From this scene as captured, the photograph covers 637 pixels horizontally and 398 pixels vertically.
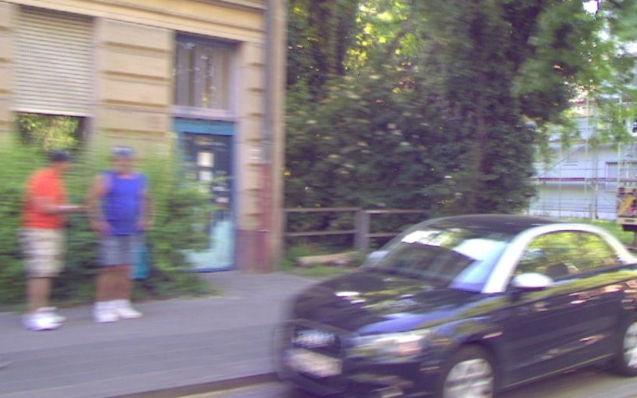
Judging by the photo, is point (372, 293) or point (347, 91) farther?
point (347, 91)

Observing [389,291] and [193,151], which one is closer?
[389,291]

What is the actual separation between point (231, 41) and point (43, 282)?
572 centimetres

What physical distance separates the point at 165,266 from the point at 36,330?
7.73 ft

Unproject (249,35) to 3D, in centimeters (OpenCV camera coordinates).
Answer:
(-108, -249, 1209)

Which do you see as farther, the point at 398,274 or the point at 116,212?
the point at 116,212

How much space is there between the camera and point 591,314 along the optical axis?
20.8ft

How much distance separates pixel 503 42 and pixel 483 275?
9.78 meters

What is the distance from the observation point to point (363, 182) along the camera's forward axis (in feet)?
50.0

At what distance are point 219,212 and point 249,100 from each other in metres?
1.75

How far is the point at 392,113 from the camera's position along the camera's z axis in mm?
15086

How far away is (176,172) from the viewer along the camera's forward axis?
33.1ft

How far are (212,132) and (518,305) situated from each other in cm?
732

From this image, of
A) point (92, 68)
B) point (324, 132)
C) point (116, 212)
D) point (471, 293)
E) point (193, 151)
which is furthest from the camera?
point (324, 132)

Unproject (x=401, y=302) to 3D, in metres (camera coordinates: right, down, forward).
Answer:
(0.60, 0.71, 5.45)

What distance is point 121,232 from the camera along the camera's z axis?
815 cm

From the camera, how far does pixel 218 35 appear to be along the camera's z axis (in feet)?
39.0

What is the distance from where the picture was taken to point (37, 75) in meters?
10.3

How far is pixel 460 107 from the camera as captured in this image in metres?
14.9

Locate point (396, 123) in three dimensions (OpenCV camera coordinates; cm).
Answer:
(156, -145, 1524)

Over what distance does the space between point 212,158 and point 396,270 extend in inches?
248

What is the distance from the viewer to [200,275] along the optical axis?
11343mm

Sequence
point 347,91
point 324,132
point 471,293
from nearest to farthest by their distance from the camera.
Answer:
1. point 471,293
2. point 347,91
3. point 324,132
